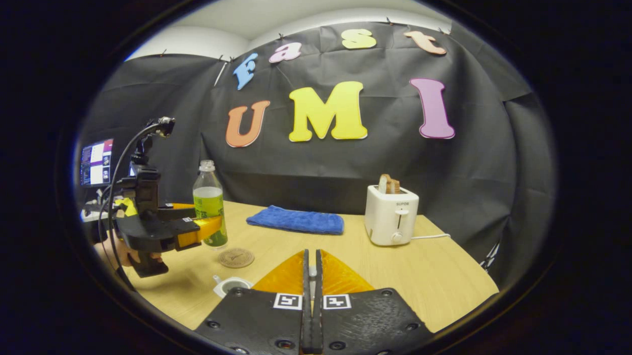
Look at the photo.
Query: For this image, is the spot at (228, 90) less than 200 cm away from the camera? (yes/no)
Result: Yes.
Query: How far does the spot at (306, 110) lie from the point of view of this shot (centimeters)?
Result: 68.8 cm or so.
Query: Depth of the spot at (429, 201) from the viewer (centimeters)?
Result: About 54.7 cm.
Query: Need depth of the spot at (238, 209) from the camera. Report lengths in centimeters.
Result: It's about 70.7 cm away.
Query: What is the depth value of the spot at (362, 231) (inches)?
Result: 20.2 in from the camera.
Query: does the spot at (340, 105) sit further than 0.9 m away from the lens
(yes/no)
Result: No.
